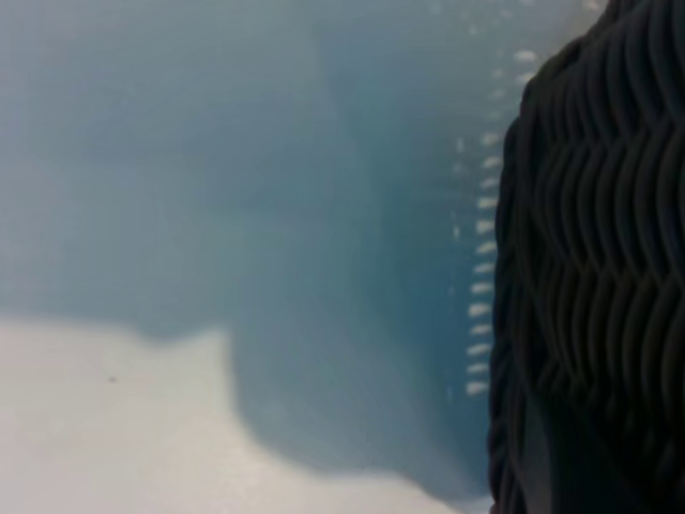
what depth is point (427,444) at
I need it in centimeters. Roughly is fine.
16
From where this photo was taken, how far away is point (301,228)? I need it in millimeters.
139
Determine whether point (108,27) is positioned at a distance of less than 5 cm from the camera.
no
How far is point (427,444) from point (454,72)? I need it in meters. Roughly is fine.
0.10
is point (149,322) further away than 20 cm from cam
no
